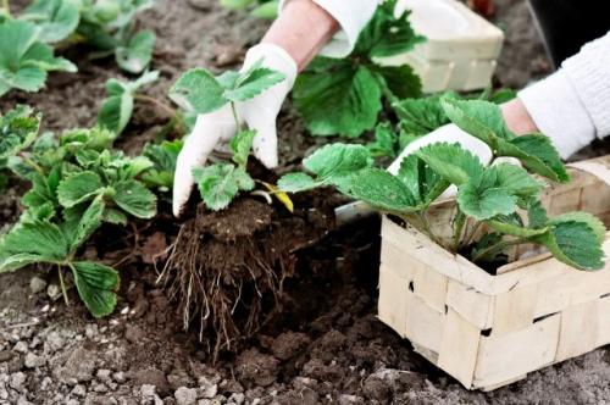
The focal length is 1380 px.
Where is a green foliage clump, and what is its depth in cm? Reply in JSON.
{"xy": [471, 183], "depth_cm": 119.7}
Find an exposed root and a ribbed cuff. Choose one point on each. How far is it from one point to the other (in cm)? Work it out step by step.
Exposed root: pixel (229, 271), depth ≈ 135.1 cm
Ribbed cuff: pixel (559, 112), depth ≈ 136.8 cm
Difference across the image ≈ 36.2 cm
Depth difference = 136.8 − 135.1 = 1.7 cm
Straight-line distance = √(difference across the image² + depth difference²) = √(36.2² + 1.7²) = 36.2 cm
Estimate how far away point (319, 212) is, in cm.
140.8
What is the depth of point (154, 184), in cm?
146.1
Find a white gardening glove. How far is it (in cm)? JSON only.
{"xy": [227, 125], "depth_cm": 140.5}
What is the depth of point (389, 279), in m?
1.326
